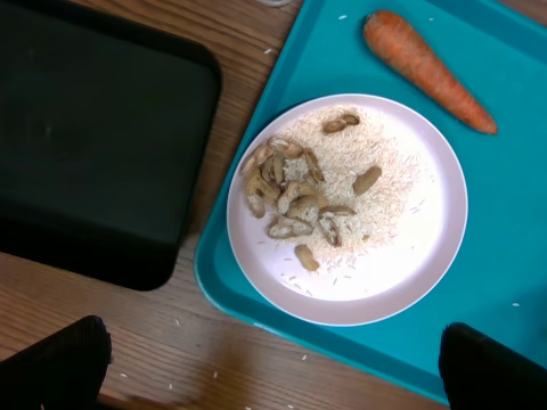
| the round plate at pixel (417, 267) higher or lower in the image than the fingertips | higher |
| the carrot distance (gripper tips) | 23.0 cm |
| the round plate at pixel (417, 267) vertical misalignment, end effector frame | 11.0 cm down |
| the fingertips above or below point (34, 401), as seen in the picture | above |
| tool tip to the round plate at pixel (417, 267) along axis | 18.5 cm |
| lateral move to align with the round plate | 11.9 cm to the right |
